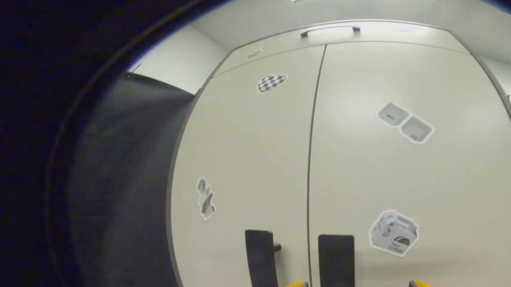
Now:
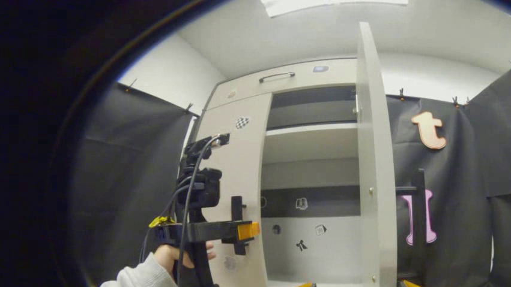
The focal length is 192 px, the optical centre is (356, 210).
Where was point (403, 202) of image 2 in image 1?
hidden
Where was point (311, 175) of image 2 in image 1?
hidden
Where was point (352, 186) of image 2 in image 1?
hidden
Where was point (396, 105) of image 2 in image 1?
hidden
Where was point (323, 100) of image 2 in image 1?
hidden
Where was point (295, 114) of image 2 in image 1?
hidden
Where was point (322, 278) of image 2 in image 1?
out of view
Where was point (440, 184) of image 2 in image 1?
hidden
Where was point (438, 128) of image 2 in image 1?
hidden
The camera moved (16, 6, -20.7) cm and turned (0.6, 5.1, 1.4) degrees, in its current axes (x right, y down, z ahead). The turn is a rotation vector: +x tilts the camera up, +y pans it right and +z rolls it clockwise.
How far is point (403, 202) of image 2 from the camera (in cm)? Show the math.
Match in image 1: hidden, so can't triangulate
Depth ~ 93.1 cm
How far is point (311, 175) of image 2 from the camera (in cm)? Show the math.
Match in image 1: hidden, so can't triangulate
Depth ~ 66.2 cm
